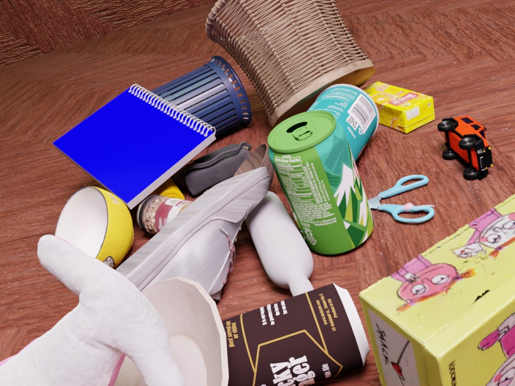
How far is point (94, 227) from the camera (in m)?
0.65
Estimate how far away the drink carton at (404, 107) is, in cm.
81.4
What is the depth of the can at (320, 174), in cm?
56.4
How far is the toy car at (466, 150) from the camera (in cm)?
64.0
